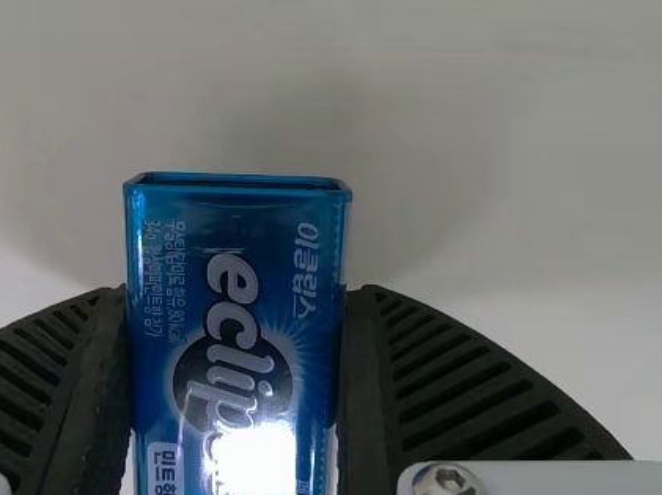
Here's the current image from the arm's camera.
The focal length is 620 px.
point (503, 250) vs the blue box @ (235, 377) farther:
Point (503, 250)
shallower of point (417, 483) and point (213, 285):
Point (417, 483)
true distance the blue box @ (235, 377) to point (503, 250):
7.8 cm
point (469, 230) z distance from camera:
15.0 cm
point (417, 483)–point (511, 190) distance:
10.0 cm
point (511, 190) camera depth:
14.9 cm
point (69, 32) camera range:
12.9 cm
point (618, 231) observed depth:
15.5 cm
